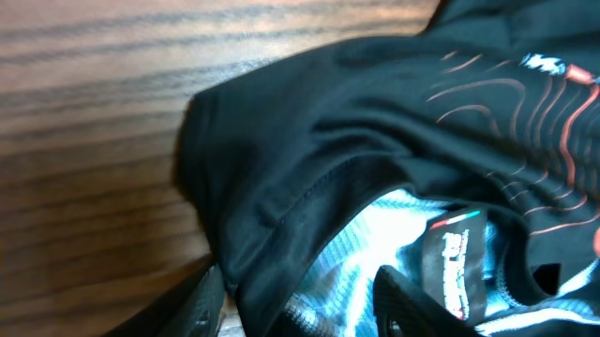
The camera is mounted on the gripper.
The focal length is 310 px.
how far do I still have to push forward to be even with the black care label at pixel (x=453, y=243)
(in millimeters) 17 mm
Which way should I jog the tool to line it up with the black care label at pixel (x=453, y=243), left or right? Right
